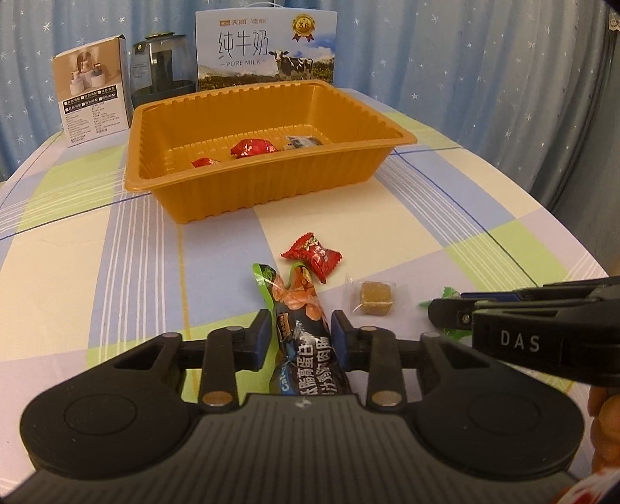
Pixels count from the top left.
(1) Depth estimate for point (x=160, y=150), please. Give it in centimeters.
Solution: ~31.5 centimeters.
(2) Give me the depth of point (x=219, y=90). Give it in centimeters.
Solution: ~33.2 centimeters.
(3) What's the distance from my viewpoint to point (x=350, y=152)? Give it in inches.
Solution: ~9.9 inches.
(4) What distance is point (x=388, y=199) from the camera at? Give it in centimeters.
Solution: ~29.1 centimeters.
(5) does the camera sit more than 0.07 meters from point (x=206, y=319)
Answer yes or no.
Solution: Yes.
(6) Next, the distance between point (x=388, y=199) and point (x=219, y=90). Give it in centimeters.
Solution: ~25.7 centimeters.
